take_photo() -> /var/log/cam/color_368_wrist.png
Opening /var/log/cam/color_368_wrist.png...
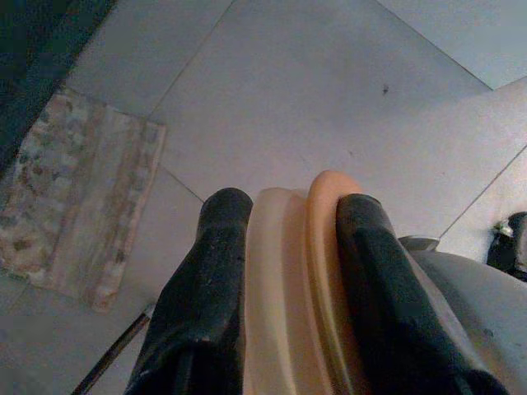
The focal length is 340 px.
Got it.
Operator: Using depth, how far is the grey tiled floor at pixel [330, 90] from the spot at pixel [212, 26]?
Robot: roughly 26.4cm
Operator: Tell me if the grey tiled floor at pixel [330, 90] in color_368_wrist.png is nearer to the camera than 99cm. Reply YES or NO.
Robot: YES
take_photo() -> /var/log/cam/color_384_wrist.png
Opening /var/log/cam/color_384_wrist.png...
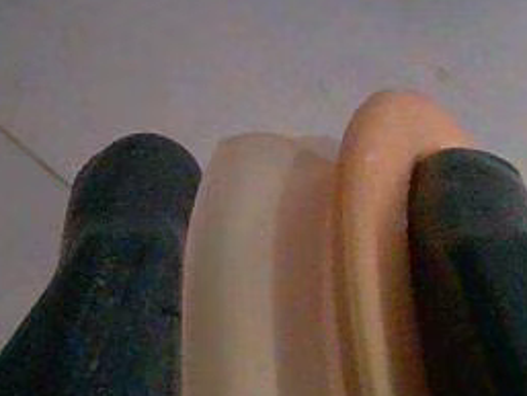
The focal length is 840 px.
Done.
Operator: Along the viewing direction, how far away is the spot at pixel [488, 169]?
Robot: roughly 9.0cm
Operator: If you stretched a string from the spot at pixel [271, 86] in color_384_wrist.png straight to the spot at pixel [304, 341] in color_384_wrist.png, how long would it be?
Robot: roughly 59.2cm
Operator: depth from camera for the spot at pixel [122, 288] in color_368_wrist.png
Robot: roughly 72.0cm
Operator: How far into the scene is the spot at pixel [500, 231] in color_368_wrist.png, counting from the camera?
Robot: roughly 59.1cm
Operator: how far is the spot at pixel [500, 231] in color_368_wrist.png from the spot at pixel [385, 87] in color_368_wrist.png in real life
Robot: roughly 33.1cm
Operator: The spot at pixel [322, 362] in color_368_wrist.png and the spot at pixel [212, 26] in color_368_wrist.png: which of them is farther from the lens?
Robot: the spot at pixel [212, 26] in color_368_wrist.png
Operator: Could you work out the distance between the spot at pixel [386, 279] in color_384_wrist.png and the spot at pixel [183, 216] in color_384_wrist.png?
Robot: roughly 2.2cm
